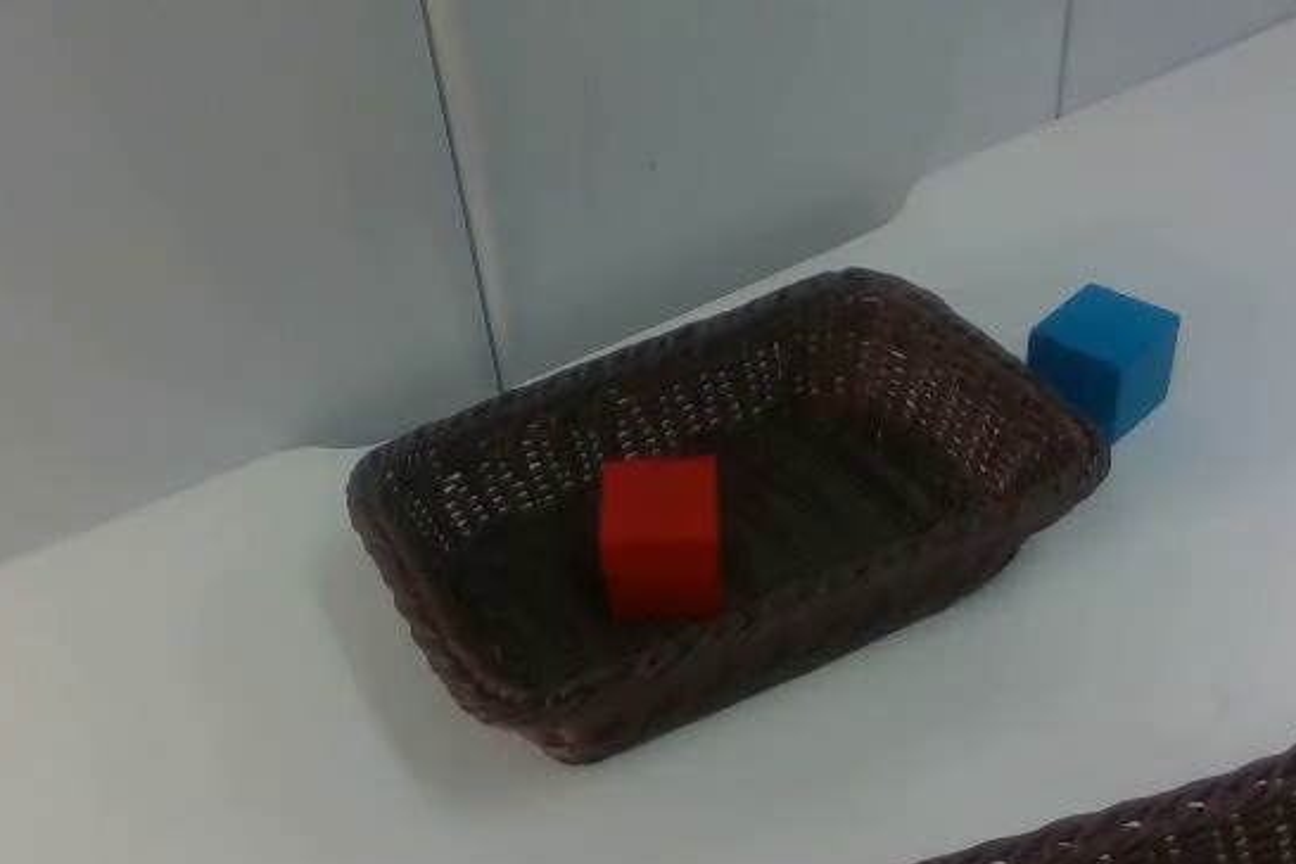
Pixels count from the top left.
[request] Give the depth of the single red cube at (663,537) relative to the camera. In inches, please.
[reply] 23.5 inches.
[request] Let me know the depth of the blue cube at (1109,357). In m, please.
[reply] 0.673 metres.
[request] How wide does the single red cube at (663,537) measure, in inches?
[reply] 2.0 inches.
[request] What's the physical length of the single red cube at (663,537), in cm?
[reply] 7.0 centimetres.
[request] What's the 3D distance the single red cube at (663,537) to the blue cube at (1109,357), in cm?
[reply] 23.9 centimetres.
